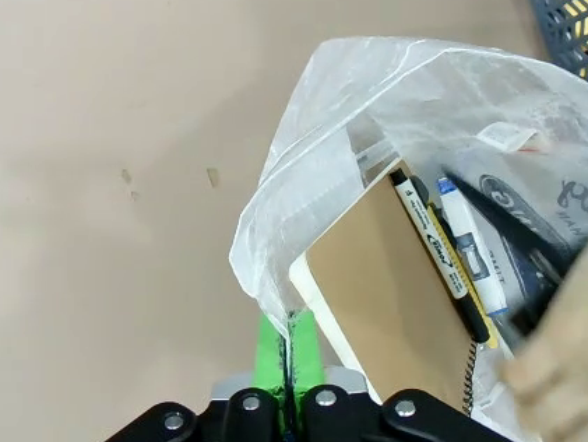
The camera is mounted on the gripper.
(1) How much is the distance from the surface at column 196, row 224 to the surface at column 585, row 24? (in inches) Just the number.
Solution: 12.6
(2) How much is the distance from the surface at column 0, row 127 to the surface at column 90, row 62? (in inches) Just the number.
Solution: 3.1
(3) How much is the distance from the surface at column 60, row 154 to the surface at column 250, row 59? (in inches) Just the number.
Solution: 5.8
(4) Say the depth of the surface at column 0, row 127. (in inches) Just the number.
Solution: 12.3
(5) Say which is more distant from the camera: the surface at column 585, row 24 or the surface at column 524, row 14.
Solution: surface at column 524, row 14
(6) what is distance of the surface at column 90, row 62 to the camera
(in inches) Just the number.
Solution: 12.7
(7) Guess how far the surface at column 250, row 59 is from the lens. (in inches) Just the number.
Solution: 13.4
